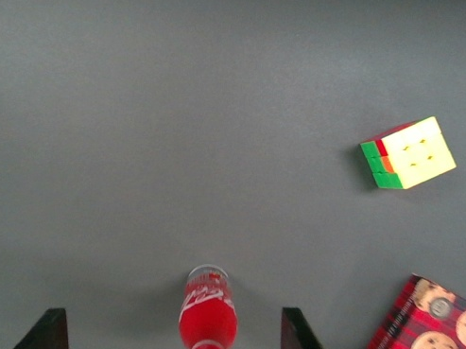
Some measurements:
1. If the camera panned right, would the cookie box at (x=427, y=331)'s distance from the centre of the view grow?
no
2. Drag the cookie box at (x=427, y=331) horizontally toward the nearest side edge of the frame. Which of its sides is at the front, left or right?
right
